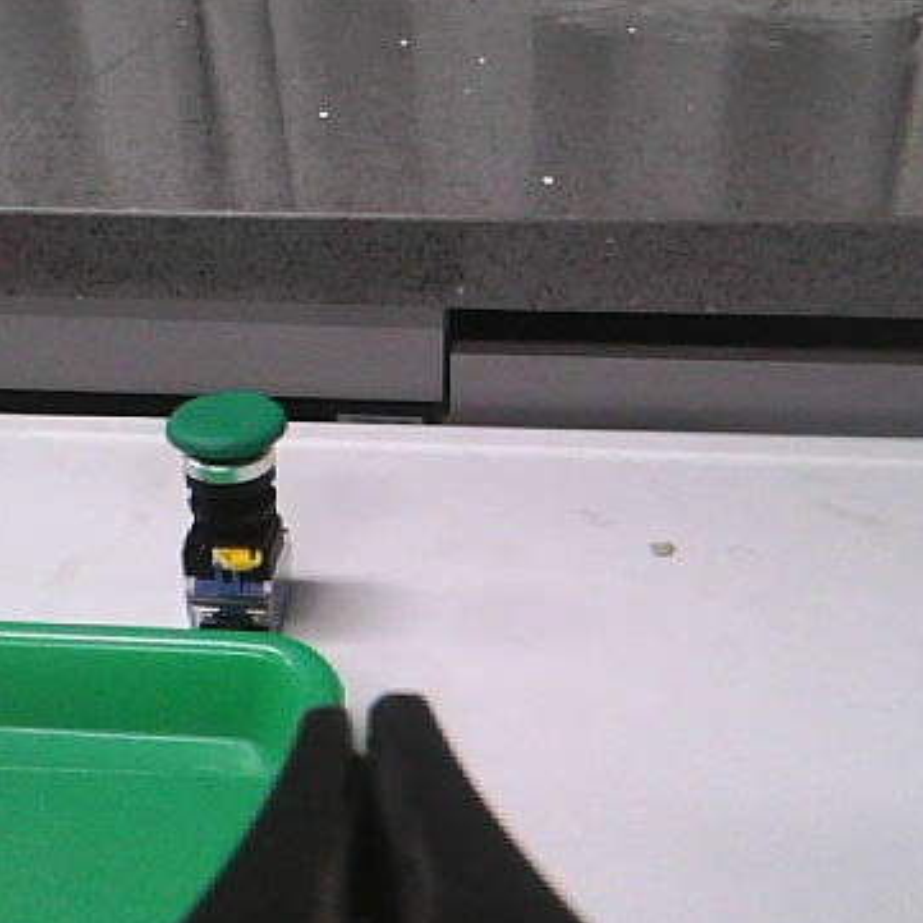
Q: How far in front of the tool tip does the green button sit along the gripper's axis, ignoring sideways offset (cm)? Digits only.
A: 27.2
Q: Sideways adjustment for the green button (cm)?
A: 4.0 to the left
